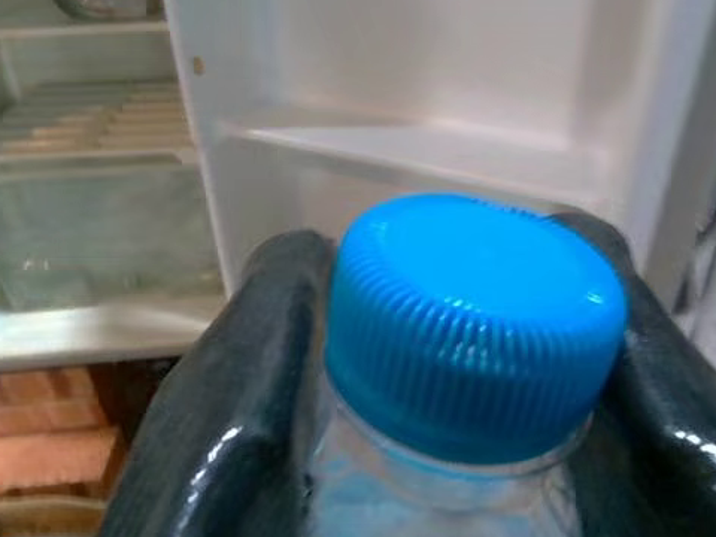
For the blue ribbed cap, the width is 1.2 inches.
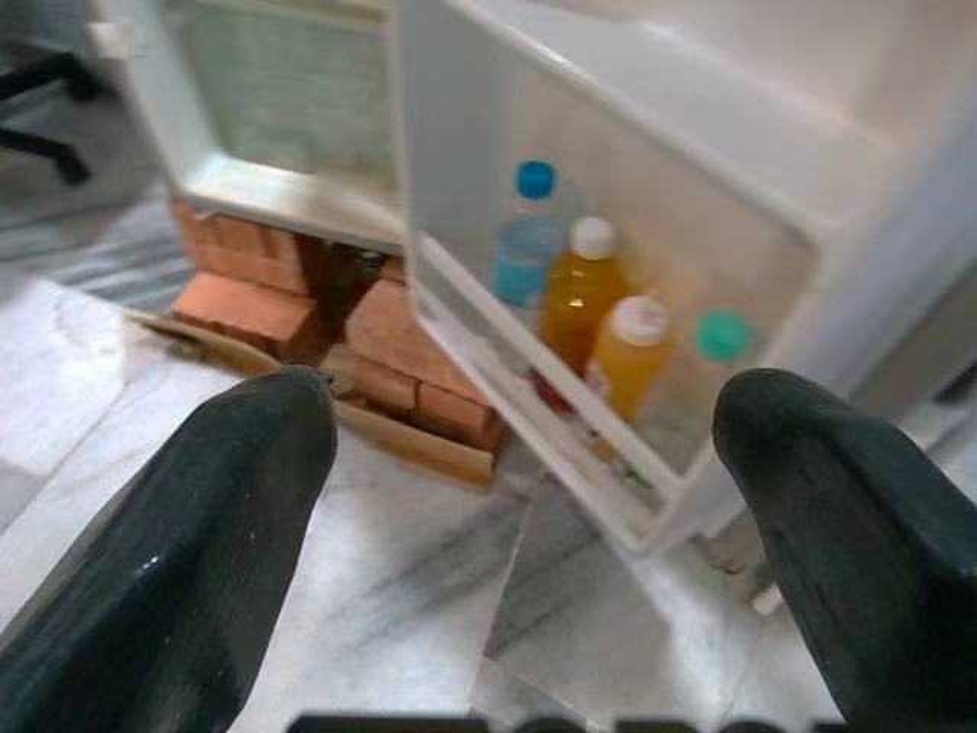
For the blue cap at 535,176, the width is 1.1 inches.
